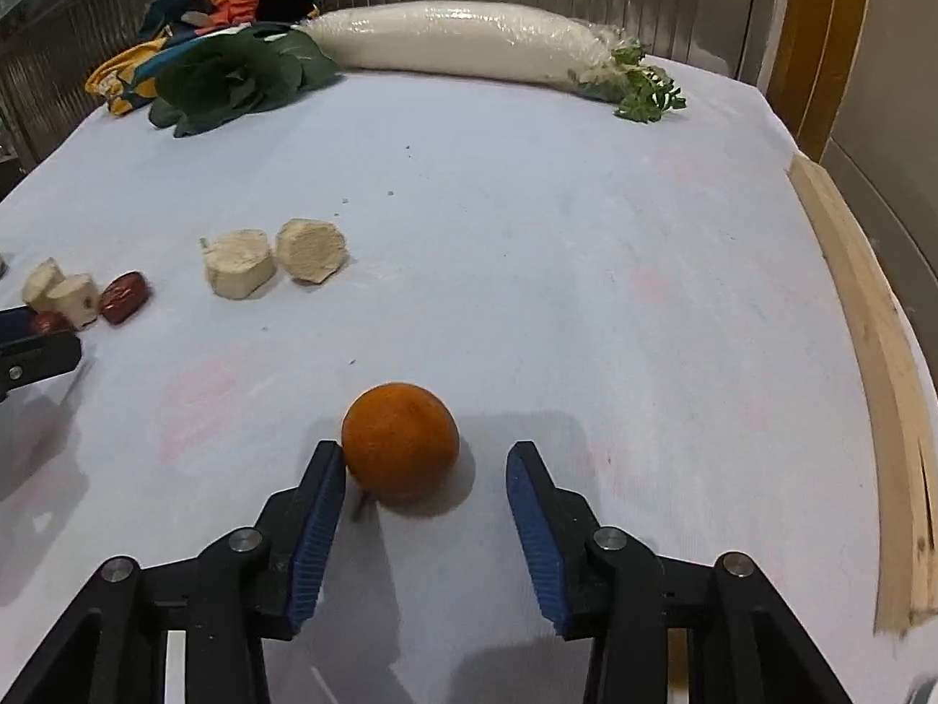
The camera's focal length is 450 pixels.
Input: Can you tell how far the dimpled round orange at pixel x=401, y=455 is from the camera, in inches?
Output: roughly 4.3 in
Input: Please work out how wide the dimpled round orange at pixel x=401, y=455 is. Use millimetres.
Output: roughly 32 mm
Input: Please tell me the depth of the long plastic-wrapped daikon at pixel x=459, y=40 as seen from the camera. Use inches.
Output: roughly 11.7 in
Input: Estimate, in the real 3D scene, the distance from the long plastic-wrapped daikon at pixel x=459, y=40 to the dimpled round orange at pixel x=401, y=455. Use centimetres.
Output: roughly 33.4 cm
